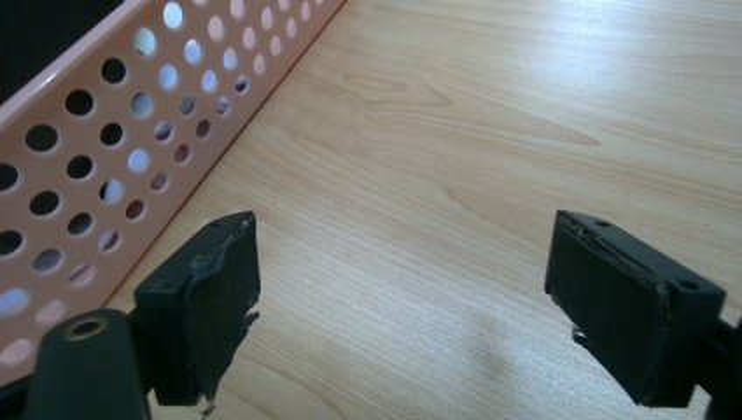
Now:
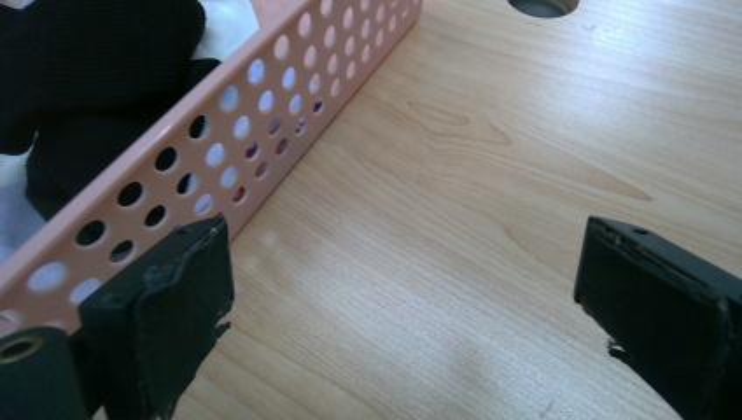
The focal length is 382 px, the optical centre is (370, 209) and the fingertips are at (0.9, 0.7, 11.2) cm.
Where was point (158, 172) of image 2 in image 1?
[35, 153]
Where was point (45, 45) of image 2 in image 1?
out of view
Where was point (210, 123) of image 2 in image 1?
[95, 99]
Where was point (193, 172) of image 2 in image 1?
[86, 154]
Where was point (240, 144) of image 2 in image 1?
[145, 124]
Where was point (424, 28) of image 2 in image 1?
[358, 2]
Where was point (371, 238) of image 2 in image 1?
[306, 214]
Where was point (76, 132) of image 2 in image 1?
out of view
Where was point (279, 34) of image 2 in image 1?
[165, 1]
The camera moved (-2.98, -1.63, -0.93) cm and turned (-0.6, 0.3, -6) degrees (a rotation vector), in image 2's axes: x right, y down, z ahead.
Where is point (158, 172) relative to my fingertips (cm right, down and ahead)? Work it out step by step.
Match in image 1: (35, 153)
Lens distortion: small
With the camera's turn undone = (35, 153) rotated by (0.6, -0.3, 6) degrees = (39, 114)
Disparity in x = 39 - 158 = -119 px
Pixels from centre = 39 - 370 = -331 px
Depth = (focal length · move right - pixels from centre · move ahead) / disparity = (382 · (-2.98) - (-331) · (-0.93)) / (-119) = (-1138.36 - 307.83) / (-119) = -1446.19 / (-119) = 12.2 cm
Right of the camera = (x - centre x) · depth / focal length = (158 - 370) · 12.2 / 382 = -6.8 cm
Down from the camera = (y - centre y) · depth / focal length = (172 - 209) · 12.2 / 382 = -1.2 cm
From the fingertips = (right, down, depth) - fingertips = (-6.8, -1.2, 12.2) - (0.9, 0.7, 11.2) = (-7.7, -1.9, 1.0) cm
If I closed now, would that point be between the fingertips? no
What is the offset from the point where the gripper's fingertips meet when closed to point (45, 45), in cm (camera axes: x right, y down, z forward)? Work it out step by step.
Match in image 1: out of view, so can't triangulate
Depth ≈ 17.1 cm
Right of the camera ≈ -14.7 cm
Down from the camera ≈ -7.4 cm
From the fingertips = (right, down, depth) - fingertips = (-14.7, -7.4, 17.1) - (0.9, 0.7, 11.2) = (-15.6, -8.1, 5.9) cm
If I closed now, would that point be between the fingertips? no
